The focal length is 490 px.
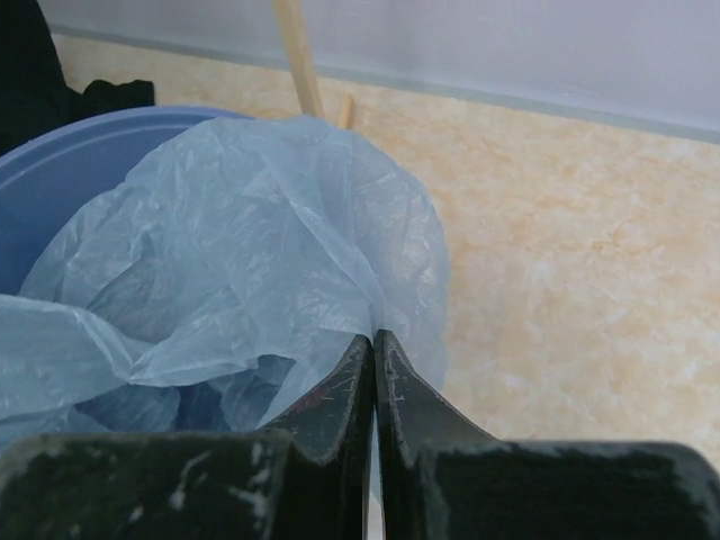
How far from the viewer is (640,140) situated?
57.5 cm

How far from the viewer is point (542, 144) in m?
0.58

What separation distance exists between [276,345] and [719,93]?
62.1cm

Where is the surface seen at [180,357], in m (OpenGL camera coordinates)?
(-0.083, -0.040, -0.229)

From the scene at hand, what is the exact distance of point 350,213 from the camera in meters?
0.20

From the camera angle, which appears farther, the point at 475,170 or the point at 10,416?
the point at 475,170

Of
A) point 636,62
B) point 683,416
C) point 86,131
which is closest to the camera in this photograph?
point 86,131

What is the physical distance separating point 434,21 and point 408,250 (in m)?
0.49

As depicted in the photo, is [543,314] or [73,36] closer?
[543,314]

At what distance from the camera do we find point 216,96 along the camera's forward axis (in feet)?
2.17

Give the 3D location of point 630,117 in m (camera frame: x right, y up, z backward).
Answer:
(0.345, 0.195, -0.598)

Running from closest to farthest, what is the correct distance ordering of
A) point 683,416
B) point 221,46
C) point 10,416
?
point 10,416
point 683,416
point 221,46

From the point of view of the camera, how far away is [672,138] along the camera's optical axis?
572 mm

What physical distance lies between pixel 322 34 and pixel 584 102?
35.4cm

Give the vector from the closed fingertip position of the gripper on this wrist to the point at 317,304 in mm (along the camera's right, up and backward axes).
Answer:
(-21, 8, -44)

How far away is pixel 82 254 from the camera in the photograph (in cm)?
28.3

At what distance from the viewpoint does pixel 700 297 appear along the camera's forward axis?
48.1cm

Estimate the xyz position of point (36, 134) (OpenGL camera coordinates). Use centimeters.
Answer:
(-32.2, 13.5, -50.0)

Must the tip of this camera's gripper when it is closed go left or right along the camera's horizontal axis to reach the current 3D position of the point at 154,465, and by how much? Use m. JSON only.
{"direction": "left", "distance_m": 0.019}

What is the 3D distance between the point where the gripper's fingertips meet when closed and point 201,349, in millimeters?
111

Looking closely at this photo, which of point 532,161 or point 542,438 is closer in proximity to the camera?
point 542,438

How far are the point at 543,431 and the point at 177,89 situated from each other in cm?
61.8

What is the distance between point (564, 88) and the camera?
60.3 centimetres

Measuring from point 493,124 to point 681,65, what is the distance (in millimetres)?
219

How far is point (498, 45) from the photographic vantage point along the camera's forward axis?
58.4 centimetres

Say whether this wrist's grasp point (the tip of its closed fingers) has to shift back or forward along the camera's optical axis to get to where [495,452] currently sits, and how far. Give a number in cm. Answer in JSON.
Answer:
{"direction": "back", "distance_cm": 11.7}

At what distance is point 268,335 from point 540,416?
0.33 m
